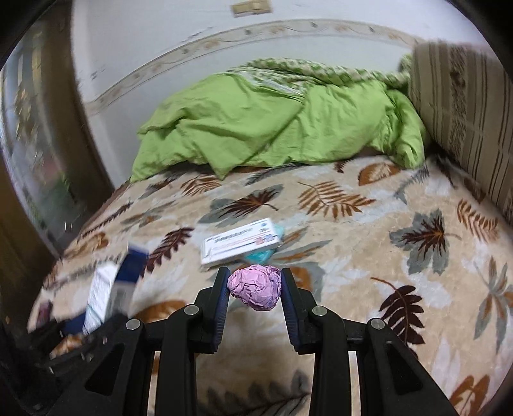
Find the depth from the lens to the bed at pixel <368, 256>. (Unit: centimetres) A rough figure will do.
It's roughly 23 centimetres from the lens.
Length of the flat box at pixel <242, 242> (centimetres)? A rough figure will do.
11 centimetres or so.
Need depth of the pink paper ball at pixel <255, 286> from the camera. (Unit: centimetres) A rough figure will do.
11 centimetres from the camera.
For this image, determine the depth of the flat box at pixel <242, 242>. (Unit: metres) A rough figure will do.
About 0.27 metres.
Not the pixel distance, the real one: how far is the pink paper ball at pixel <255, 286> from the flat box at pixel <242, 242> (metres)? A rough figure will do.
I get 0.16 metres.
